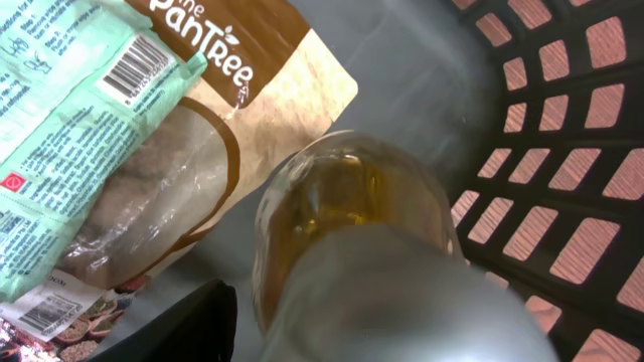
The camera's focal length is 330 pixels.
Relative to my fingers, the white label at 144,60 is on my left.
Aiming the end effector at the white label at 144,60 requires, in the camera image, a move up.
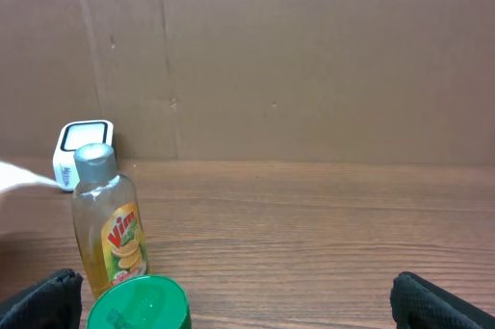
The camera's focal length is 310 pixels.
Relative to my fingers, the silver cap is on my left.
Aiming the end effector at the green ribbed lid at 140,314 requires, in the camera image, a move down.
